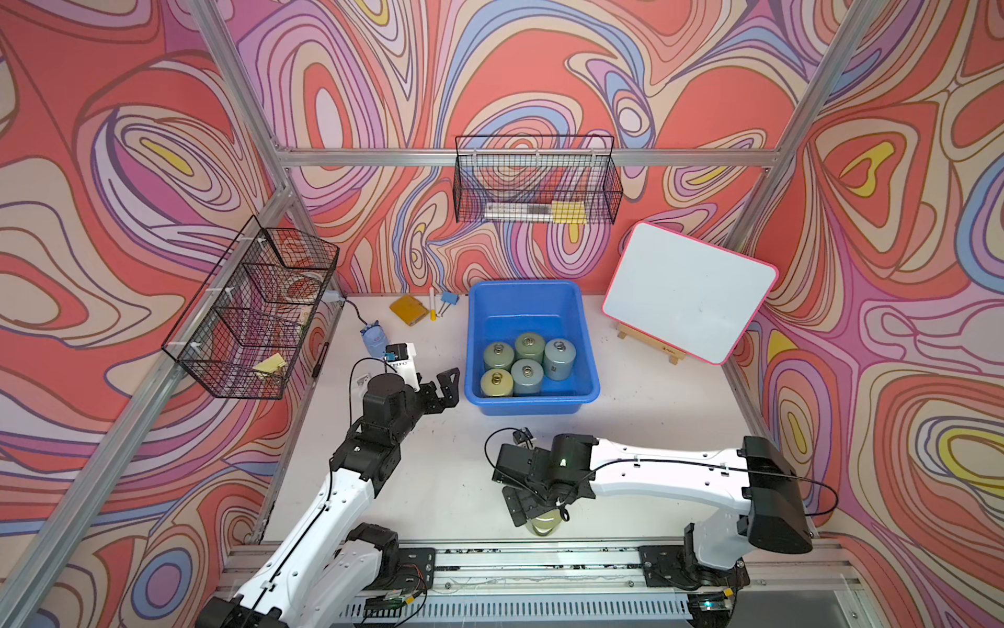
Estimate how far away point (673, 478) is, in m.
0.46
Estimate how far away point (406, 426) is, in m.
0.65
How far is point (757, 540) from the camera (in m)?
0.44
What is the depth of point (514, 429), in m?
0.66
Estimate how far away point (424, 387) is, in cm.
69.2
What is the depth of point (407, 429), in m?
0.65
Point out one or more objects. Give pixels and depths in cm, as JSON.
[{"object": "blue-grey tea canister", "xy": [527, 374], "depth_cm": 92.7}, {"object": "small blue clip", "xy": [448, 298], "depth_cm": 121.4}, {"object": "blue plastic basket", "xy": [498, 311], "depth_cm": 114.8}, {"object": "yellow sticky note pad", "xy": [410, 311], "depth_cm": 117.5}, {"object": "wooden whiteboard stand", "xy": [624, 331], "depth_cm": 108.0}, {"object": "pink framed whiteboard", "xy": [700, 307], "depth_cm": 97.0}]
